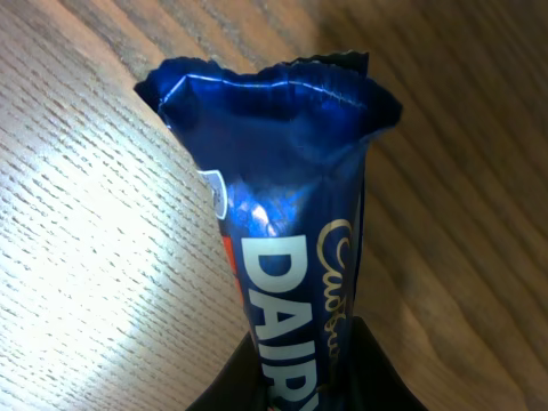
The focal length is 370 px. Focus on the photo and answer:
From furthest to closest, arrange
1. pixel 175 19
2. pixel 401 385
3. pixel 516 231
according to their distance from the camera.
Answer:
pixel 516 231 > pixel 175 19 > pixel 401 385

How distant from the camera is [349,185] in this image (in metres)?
0.053

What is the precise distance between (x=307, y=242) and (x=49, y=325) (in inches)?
5.53

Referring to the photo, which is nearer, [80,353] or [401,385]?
[401,385]

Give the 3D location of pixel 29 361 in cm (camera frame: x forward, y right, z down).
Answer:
(15.6, -9.7, 6.2)

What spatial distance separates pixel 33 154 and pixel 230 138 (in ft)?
0.353

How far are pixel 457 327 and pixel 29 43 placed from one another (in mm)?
191

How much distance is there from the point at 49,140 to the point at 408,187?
0.126 meters

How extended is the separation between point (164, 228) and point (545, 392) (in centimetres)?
19.8

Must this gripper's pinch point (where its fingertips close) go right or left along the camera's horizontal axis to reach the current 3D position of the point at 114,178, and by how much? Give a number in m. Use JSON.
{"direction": "left", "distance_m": 0.062}

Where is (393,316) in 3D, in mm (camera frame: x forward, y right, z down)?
(155, 51, 48)

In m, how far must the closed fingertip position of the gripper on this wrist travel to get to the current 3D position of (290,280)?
0.046

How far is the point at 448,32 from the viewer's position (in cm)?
12.0

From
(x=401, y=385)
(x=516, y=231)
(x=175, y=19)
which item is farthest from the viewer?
(x=516, y=231)

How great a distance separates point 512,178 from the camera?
0.450 ft

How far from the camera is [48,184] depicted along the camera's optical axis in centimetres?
13.4

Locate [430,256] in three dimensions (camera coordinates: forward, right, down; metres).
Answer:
(0.146, 0.064, 0.021)

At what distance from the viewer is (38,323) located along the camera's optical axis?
0.494 feet

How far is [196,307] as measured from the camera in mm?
151

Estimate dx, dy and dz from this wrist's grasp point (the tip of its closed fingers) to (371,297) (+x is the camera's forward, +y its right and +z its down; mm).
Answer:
(56, 33, 4)

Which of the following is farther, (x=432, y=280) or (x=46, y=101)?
(x=432, y=280)

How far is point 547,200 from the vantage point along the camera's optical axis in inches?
5.53

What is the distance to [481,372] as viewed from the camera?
0.546 feet

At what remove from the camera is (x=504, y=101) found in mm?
128

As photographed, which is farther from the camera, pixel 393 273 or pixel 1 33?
pixel 393 273

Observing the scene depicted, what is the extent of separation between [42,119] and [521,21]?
0.164 metres

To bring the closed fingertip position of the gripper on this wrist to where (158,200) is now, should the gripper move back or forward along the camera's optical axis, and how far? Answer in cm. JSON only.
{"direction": "forward", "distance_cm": 4.1}
